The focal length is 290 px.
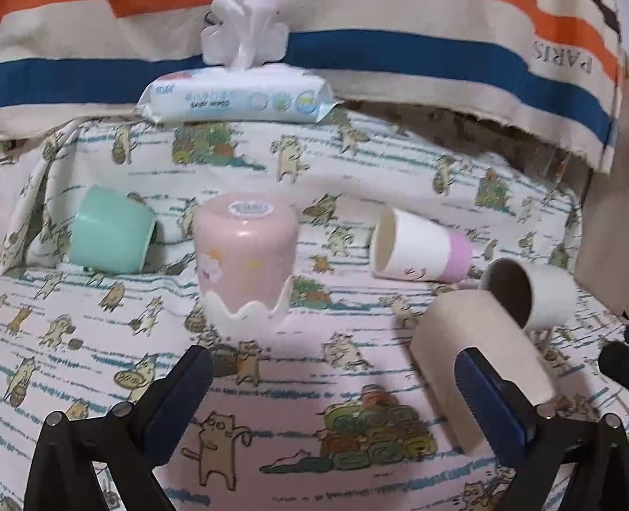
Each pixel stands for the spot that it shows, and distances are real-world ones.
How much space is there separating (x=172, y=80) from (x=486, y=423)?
13.74 inches

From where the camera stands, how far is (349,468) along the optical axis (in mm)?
130

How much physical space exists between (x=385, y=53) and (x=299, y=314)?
34.2 centimetres

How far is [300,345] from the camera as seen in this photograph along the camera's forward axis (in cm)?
21.8

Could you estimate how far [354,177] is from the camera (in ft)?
1.03

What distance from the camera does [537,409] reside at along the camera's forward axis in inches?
2.18

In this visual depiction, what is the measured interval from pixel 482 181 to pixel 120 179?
0.48m

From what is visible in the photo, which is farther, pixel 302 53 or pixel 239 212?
pixel 302 53

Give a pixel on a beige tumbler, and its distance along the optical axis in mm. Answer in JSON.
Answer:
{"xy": [482, 325], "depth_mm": 161}

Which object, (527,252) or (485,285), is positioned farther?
(527,252)

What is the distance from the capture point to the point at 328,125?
0.999 ft

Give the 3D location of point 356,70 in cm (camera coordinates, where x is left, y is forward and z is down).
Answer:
(-5.3, 32.9, -25.2)

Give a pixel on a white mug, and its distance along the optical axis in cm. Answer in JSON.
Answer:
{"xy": [533, 297], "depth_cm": 20.0}

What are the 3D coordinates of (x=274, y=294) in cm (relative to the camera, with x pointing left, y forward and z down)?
(3.0, 21.6, 3.0)

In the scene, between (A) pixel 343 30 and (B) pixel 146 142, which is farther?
(A) pixel 343 30

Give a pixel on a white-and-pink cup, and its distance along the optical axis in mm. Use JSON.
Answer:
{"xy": [417, 252], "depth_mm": 285}

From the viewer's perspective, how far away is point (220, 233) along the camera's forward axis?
0.604ft

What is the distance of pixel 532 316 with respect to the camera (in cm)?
20.1

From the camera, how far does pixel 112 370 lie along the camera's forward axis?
0.525ft

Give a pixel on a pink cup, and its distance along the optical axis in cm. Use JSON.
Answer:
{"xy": [245, 261], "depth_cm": 19.0}

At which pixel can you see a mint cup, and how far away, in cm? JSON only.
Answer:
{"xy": [112, 229], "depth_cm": 24.1}

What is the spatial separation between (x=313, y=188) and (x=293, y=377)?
0.20 metres

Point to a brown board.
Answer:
(623, 196)
